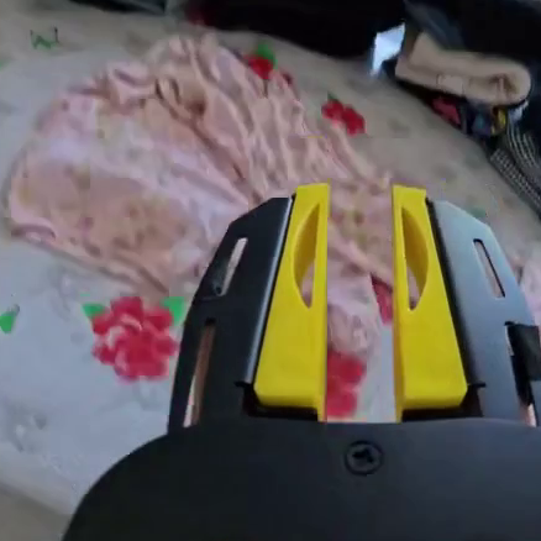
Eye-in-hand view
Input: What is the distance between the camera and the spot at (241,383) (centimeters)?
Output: 7.4
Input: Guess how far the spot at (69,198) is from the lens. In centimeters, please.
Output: 36.5
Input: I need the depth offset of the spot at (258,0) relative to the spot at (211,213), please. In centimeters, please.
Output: 11.1
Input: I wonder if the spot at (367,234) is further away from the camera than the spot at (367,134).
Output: no
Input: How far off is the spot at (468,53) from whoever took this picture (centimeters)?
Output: 50.8
